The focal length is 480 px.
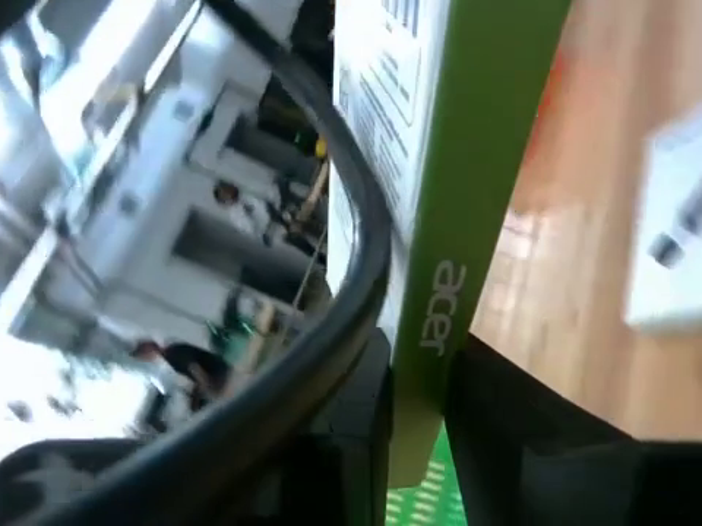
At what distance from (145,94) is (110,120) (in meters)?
0.351

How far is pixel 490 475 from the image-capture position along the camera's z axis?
0.233 feet

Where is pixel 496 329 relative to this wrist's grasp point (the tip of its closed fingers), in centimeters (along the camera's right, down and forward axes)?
(9.9, 3.2, 25.9)

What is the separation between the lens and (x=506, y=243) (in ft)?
1.359

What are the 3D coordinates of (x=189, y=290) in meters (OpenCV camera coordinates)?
(-1.239, 0.210, 3.721)

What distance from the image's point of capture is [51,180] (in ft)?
11.818

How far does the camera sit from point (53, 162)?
360.2 cm

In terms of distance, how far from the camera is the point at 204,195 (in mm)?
3873

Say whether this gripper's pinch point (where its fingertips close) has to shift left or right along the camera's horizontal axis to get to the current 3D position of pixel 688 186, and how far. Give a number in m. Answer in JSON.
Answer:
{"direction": "right", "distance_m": 0.151}

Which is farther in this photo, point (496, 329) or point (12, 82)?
point (12, 82)

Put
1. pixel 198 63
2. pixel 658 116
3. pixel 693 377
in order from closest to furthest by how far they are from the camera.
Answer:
1. pixel 693 377
2. pixel 658 116
3. pixel 198 63

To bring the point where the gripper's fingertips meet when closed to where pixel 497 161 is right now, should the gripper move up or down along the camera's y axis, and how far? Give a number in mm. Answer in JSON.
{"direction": "up", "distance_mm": 35}

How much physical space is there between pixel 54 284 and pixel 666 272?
4094 millimetres

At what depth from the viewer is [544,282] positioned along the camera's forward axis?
0.332 metres

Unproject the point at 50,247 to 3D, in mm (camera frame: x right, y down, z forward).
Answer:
(-2219, -113, 3613)

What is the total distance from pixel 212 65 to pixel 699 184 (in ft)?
14.368

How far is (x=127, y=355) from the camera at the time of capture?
358.6 centimetres

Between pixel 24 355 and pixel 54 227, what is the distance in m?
0.948

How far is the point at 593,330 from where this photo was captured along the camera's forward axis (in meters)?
0.266

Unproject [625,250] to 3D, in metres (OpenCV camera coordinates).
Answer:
(0.161, -0.007, 0.268)

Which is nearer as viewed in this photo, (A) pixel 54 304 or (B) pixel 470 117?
(B) pixel 470 117

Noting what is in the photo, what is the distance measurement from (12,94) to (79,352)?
1.887m

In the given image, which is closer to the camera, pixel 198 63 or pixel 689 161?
pixel 689 161

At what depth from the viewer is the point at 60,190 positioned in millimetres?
3628

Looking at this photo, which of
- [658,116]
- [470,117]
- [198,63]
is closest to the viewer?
[470,117]

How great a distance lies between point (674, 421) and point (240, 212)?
385.9 cm

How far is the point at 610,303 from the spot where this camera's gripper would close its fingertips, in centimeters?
20.2
